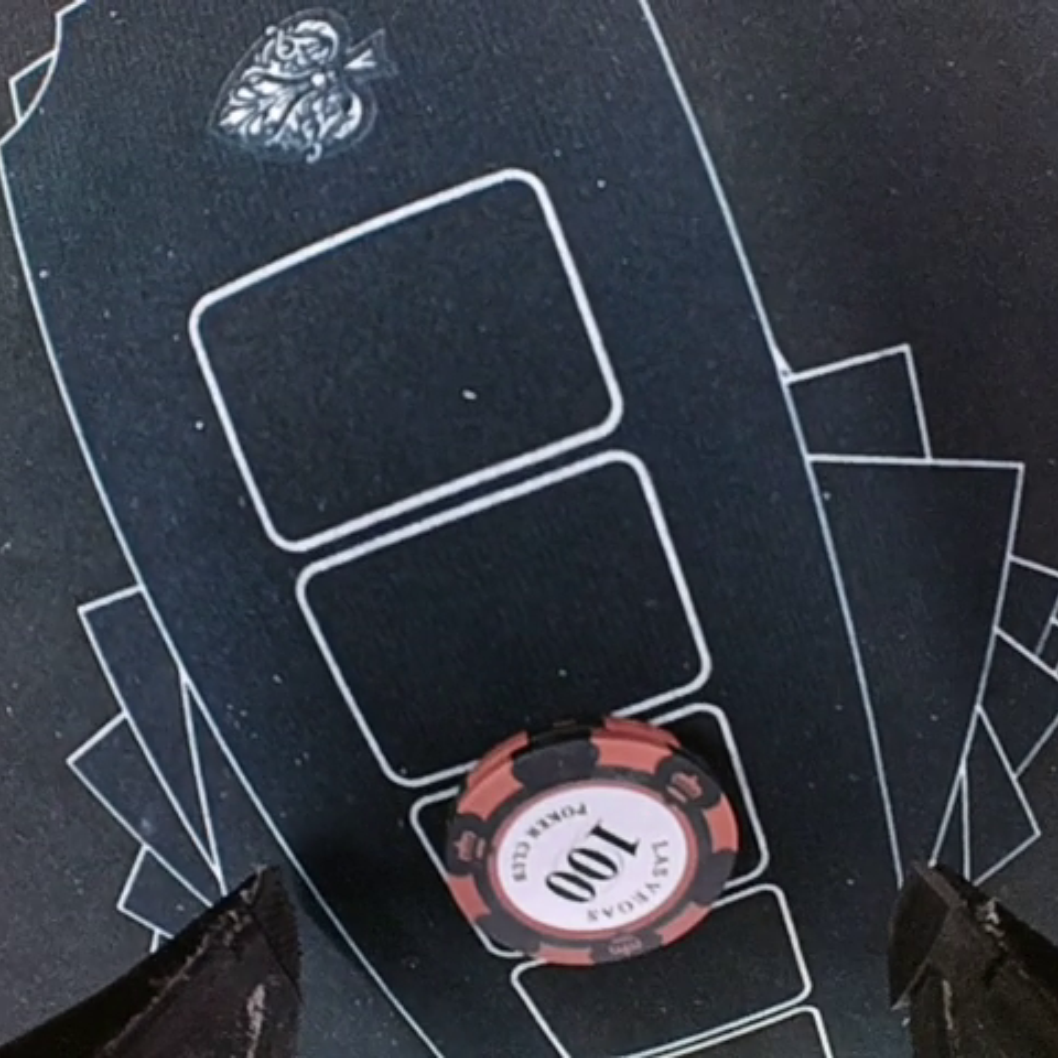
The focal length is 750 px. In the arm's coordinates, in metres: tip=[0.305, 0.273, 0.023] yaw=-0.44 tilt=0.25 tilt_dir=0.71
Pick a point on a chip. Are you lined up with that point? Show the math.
Chip: at (591, 832)
Where the gripper would land: (600, 906)
Offset right in the image ≈ -0.001 m
Offset up in the image ≈ 0.013 m
Image right, in the arm's axes = (cos(yaw), sin(yaw)) = (cos(-0.44), sin(-0.44)) = (0.905, -0.426)
Image up, in the arm's axes = (-sin(yaw), cos(yaw)) = (0.426, 0.905)
Move = offset right × image right + offset up × image up = -0.001 × (0.905, -0.426) + 0.013 × (0.426, 0.905) = (0.005, 0.012) m
Goal = tip + move = (0.305, 0.273) + (0.005, 0.012) = (0.310, 0.285) m
Distance to move = √(0.005² + 0.012²) = 0.013 m
Lined up (within 0.02 m)? 0.013 < 0.02, so yes
